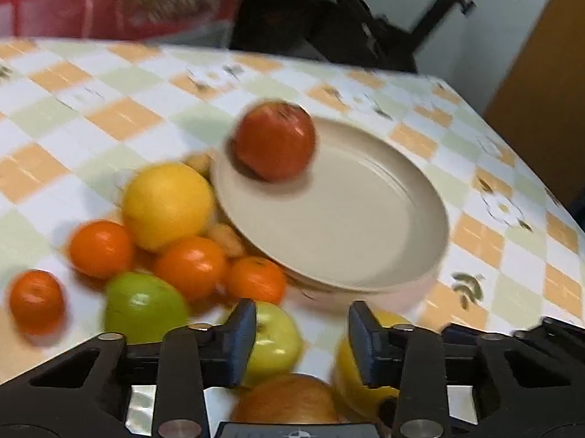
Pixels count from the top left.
- Considering only the green apple at x=273, y=344 and the red apple at x=274, y=141, is the green apple at x=273, y=344 in the foreground or the background?
- The foreground
- If your eyes travel up the frame, which of the red apple at x=274, y=141 or the green apple at x=273, y=344 is the final one they meet?
- The red apple
- Which is nearer to bumping into the bottom border of the picture: the red apple at x=274, y=141 or the green apple at x=273, y=344?
- The green apple
